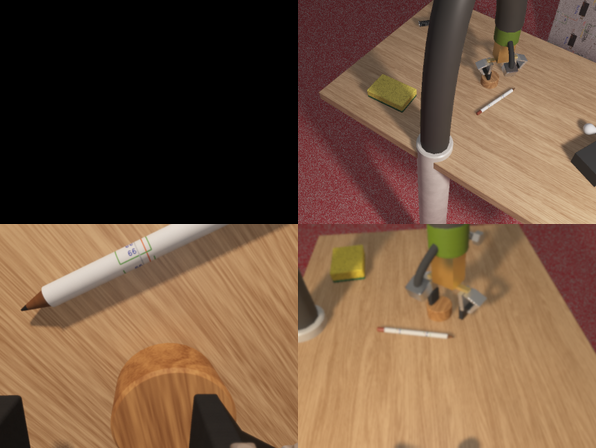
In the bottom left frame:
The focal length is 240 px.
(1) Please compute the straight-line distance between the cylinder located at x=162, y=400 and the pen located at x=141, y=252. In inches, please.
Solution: 2.2 in
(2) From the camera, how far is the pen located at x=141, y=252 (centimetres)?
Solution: 8.9 cm
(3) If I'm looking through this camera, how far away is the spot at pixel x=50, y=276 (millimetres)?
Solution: 99 mm
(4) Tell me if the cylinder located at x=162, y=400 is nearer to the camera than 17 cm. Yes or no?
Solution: Yes
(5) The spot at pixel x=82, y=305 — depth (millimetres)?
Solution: 104 mm
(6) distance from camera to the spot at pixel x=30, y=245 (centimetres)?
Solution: 9.5 cm
